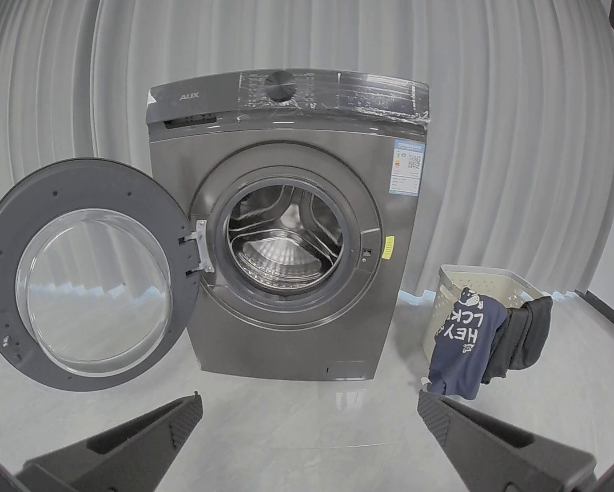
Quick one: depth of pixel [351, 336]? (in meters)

Around 0.602m.

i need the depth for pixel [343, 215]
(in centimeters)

Around 49.8cm.

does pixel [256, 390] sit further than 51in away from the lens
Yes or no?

No.

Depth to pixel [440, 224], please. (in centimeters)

Around 103.3cm.

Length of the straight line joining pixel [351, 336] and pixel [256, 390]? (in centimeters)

Around 35.9cm.

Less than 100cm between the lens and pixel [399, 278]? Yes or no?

Yes.

